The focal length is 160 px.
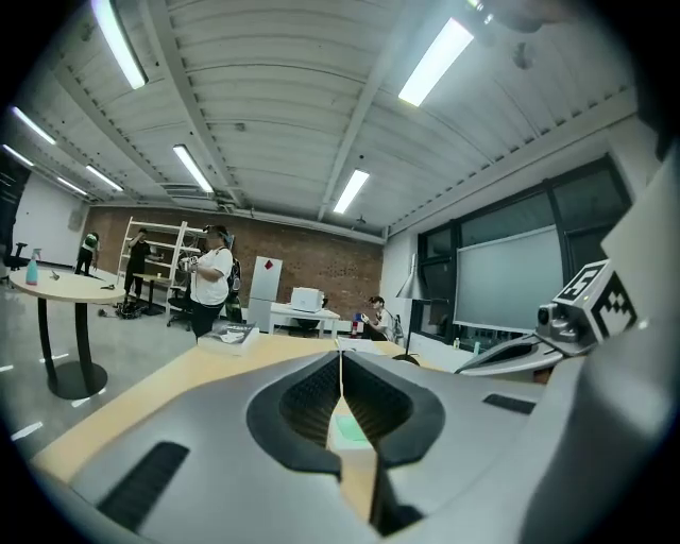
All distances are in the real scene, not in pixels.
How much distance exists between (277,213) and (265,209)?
361 millimetres

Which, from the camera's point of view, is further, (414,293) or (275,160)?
(275,160)

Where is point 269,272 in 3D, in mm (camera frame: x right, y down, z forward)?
(-1411, 5, 3047)

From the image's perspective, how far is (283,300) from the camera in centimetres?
369.4

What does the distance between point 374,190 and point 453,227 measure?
1.601m

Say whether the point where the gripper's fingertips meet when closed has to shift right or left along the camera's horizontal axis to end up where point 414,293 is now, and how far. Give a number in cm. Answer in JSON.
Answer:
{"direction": "right", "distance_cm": 28.7}

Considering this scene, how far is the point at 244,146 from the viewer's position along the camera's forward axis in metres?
1.814

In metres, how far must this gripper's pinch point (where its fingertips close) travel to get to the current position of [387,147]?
2.385

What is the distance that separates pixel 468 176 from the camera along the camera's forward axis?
1.821 meters

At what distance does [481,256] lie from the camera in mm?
2032

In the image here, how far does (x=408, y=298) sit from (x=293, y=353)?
0.534m

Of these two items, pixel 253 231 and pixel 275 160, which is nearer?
pixel 275 160

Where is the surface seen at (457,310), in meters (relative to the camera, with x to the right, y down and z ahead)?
(1.980, 0.654, 2.339)

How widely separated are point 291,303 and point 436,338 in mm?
2677

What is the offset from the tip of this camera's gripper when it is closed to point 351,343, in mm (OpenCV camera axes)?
(48, 319, 684)

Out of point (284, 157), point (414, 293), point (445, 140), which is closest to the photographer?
point (414, 293)

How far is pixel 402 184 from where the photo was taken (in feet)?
7.819

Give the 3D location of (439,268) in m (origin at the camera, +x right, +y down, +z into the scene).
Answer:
(1.958, -0.079, 2.895)

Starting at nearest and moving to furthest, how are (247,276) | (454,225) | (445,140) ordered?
(445,140)
(454,225)
(247,276)

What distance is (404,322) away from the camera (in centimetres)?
320.2

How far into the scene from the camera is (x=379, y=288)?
4391mm

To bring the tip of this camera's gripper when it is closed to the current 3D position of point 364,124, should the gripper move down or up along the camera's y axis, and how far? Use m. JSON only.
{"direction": "up", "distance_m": 1.740}

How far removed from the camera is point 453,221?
101.30 inches

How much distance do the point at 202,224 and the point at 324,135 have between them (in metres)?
3.707

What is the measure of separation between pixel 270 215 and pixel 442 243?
3741 millimetres

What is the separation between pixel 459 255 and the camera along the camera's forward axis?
2443mm

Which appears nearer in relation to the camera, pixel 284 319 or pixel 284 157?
pixel 284 157
